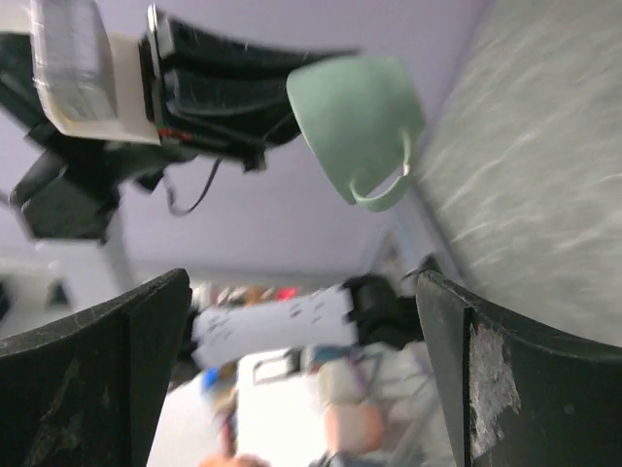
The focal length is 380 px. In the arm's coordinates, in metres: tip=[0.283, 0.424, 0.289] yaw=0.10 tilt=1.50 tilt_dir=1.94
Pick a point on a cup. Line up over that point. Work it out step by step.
Cup: pixel (355, 122)
Where the gripper would land: right of the image
Error right in the image ≈ -0.014 m
Error up in the image ≈ 0.092 m
Image right, in the arm's axes = (cos(yaw), sin(yaw)) = (cos(0.10), sin(0.10)) = (0.995, 0.100)
Image up, in the arm's axes = (-sin(yaw), cos(yaw)) = (-0.100, 0.995)
Move = error right × image right + error up × image up = -0.014 × (0.995, 0.100) + 0.092 × (-0.100, 0.995) = (-0.023, 0.090) m
Goal = tip + move = (0.283, 0.424) + (-0.023, 0.090) = (0.260, 0.514) m
Distance to move = √((-0.023)² + 0.090²) = 0.093 m
Lined up already (within 0.02 m)? 0.093 ≥ 0.02, so no
